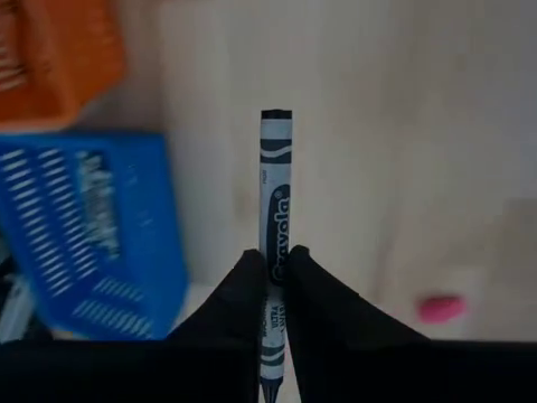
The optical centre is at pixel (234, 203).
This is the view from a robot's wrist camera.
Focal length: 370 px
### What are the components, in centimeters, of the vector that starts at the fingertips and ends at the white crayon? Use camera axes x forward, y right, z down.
(-1.3, 0.0, -2.2)

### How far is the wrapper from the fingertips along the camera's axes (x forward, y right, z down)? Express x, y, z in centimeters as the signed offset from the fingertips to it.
(-1.0, 0.0, -0.1)

